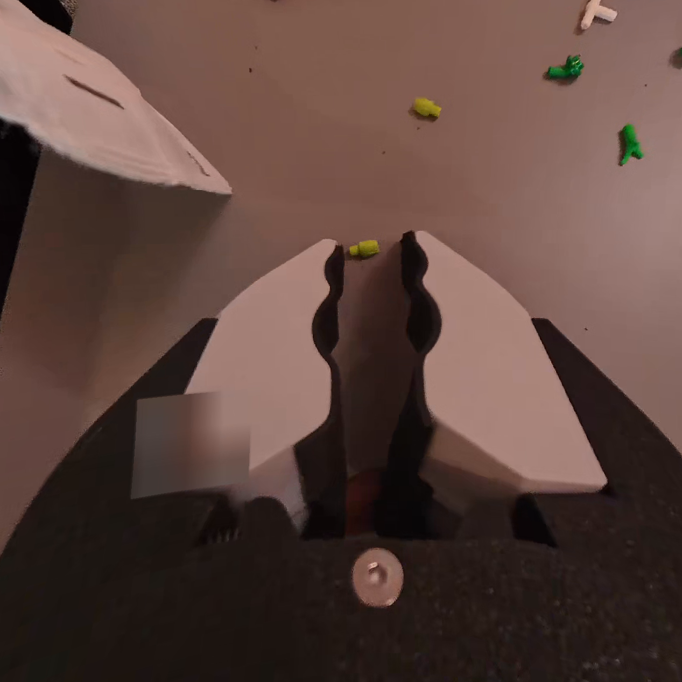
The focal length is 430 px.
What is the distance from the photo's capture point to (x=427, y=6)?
0.142m

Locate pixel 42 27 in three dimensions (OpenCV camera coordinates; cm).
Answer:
(-7.1, -7.6, 10.1)

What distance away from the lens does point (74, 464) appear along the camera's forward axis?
0.072 meters

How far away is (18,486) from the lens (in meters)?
0.164

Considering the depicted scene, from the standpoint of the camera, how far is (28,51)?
0.090m

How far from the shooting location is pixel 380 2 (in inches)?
5.73

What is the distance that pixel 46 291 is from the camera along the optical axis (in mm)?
166

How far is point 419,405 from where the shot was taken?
7.6cm

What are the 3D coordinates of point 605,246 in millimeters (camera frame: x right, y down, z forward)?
(86, -31, 128)

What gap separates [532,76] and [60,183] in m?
0.178

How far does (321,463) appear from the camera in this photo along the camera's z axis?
0.076m

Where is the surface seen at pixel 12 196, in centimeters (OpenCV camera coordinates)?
(-19.1, -8.8, 26.5)

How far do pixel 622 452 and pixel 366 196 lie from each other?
109 millimetres

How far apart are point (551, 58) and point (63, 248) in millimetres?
188

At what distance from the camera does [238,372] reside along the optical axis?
84 millimetres
